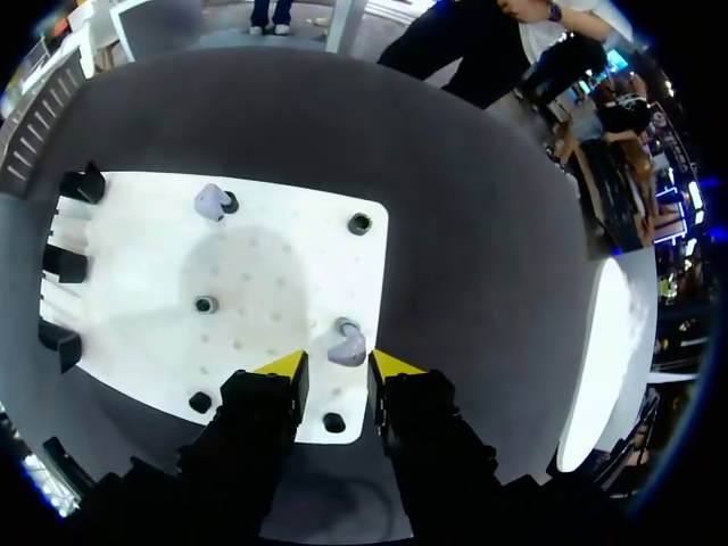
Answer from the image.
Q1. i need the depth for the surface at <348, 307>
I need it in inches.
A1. 5.3 inches

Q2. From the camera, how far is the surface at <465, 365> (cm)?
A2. 15.2 centimeters

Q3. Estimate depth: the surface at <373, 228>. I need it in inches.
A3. 5.7 inches

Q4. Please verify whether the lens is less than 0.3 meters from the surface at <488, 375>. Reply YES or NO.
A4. YES

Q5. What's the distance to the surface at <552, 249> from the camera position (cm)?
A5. 19.4 centimeters

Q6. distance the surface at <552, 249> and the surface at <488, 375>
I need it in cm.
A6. 15.8 centimeters

